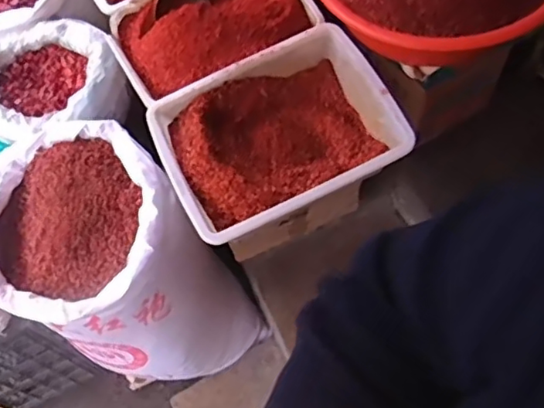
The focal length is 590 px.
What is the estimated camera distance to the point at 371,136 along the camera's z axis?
1115mm

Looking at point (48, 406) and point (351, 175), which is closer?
point (351, 175)

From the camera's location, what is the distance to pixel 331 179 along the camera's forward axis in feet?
3.280

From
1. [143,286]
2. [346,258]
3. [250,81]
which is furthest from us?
[346,258]

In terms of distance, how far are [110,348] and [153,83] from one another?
0.542 metres

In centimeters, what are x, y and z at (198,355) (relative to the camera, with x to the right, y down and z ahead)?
(-16.7, 34.0, 133.5)

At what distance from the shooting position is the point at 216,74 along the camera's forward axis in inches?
43.05

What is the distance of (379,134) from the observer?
108.9 cm

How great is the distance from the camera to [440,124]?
1.291 m

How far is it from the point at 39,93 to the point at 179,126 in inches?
15.77

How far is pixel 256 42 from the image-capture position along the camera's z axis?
1113mm

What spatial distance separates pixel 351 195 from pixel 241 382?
59.7 cm

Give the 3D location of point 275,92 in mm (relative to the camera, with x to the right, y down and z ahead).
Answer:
(7, -218, 1153)

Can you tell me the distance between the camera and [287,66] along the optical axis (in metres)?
1.127

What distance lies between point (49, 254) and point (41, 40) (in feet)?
1.754

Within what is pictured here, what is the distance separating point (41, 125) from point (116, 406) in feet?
2.639

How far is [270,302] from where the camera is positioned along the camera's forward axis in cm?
141.1

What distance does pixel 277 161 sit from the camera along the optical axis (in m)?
1.084

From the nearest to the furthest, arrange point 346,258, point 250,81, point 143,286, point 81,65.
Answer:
1. point 143,286
2. point 250,81
3. point 81,65
4. point 346,258

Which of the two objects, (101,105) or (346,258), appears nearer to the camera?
(101,105)

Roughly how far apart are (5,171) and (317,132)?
605 mm

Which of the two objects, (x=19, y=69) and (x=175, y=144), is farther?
(x=19, y=69)

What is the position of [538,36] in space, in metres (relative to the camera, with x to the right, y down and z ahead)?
(0.548, -0.344, 1.235)
